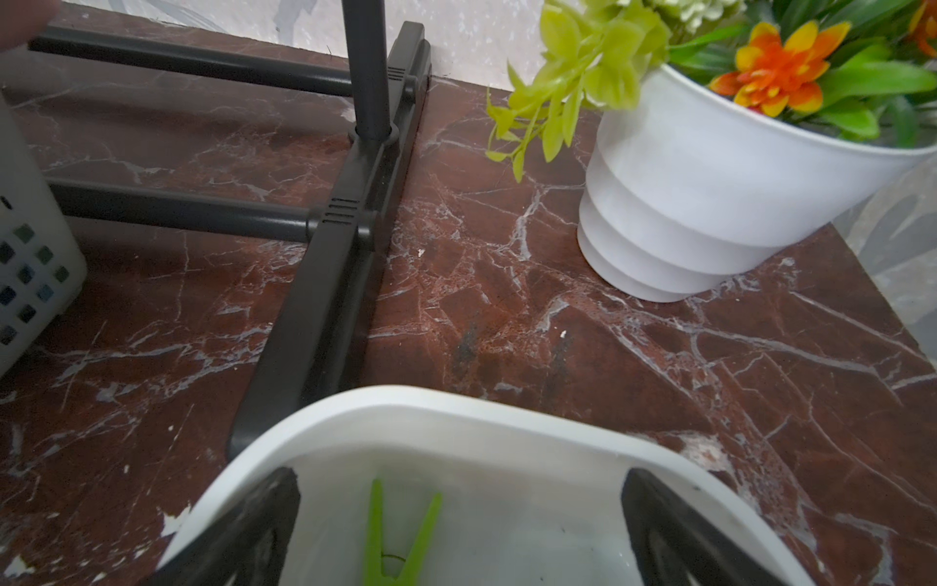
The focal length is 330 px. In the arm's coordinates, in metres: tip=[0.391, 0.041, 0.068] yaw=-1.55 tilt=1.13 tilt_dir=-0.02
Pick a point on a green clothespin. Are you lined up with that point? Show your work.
Green clothespin: at (372, 566)
Spot straight below the gripper: (446, 509)
Gap right in the picture ≈ -0.026 m
Gap up in the picture ≈ -0.017 m
Picture right, in the arm's axes = (cos(yaw), sin(yaw)) = (cos(-1.55), sin(-1.55)) = (0.021, -1.000)
Picture up, in the arm's axes = (-sin(yaw), cos(yaw)) = (1.000, 0.021)
Move = gap right × picture right + gap up × picture up = -0.026 × (0.021, -1.000) + (-0.017) × (1.000, 0.021) = (-0.018, 0.026) m
Target = tip + move = (0.391, 0.041) + (-0.018, 0.026) = (0.373, 0.067) m
Length of the move = √((-0.018)² + 0.026²) = 0.032 m
Lined up (within 0.02 m)? 0.032 ≥ 0.02, so no
